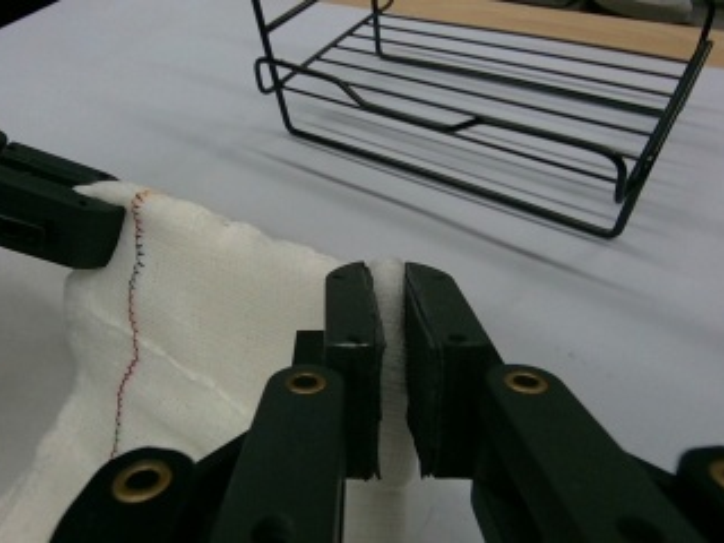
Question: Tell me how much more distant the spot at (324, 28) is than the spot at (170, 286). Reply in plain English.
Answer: It's 27.9 centimeters farther away.

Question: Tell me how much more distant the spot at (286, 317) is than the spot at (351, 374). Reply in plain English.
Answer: It's 3.7 centimeters farther away.

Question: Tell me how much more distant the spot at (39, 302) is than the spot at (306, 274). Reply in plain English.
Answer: It's 13.0 centimeters farther away.

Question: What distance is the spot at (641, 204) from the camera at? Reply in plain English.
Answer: It's 24.1 centimeters away.

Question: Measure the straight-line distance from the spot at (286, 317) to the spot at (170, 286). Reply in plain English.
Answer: It comes to 4.4 centimeters.

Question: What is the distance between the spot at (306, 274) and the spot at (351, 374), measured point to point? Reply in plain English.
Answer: Approximately 4.0 centimeters.

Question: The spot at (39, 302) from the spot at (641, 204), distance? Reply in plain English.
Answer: The distance is about 30.0 centimeters.

